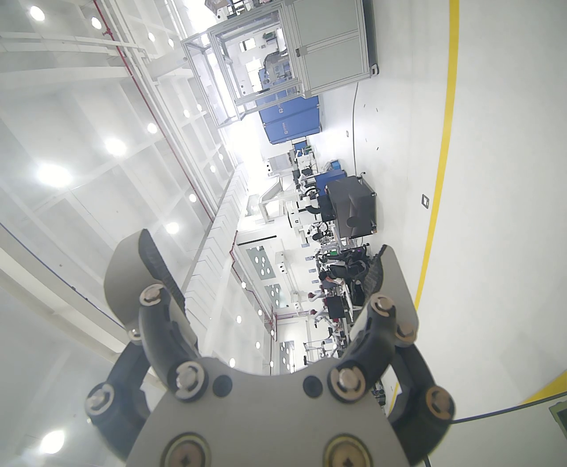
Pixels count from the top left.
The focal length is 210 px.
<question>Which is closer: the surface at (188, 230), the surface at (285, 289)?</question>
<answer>the surface at (188, 230)</answer>
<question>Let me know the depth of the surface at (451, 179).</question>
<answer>1.3 meters</answer>
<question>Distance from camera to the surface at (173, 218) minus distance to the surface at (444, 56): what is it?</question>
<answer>4.2 meters</answer>
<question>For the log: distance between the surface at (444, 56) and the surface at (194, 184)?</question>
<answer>5.8 meters</answer>
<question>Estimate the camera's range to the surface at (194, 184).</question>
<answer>5.9 meters</answer>
